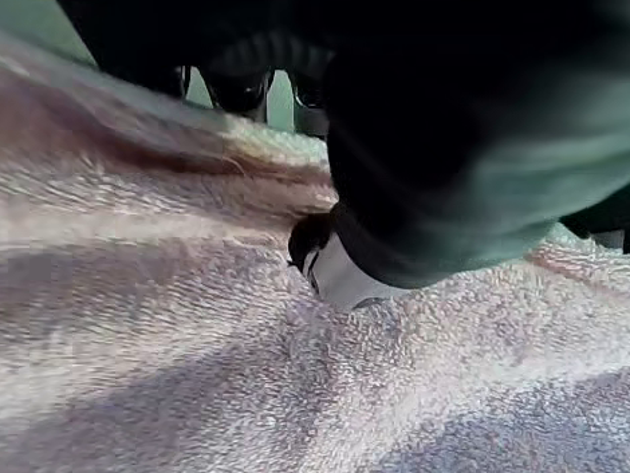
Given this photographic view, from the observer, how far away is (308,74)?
3.54 inches

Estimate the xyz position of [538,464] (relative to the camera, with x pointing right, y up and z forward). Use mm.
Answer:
(72, -74, 130)

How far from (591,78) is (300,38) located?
0.160 ft

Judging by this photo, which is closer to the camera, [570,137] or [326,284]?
[570,137]

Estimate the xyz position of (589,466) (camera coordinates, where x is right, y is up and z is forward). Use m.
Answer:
(0.089, -0.075, 0.130)

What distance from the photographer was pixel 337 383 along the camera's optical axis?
0.372ft

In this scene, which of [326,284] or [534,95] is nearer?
[534,95]

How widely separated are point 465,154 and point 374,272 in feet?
0.144

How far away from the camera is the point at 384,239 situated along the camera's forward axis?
0.076 m

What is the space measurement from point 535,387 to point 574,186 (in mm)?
100

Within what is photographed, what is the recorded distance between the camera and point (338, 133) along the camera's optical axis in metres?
0.071

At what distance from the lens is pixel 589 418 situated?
0.135 metres

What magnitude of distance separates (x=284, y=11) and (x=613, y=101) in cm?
5.2

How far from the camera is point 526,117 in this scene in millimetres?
51

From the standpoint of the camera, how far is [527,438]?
5.15 inches

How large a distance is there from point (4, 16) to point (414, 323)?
0.191 m

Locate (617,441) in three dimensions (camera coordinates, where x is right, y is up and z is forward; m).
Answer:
(0.100, -0.068, 0.133)

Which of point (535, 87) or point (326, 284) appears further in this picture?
point (326, 284)

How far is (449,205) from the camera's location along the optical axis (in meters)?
0.062

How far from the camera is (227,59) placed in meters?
0.088
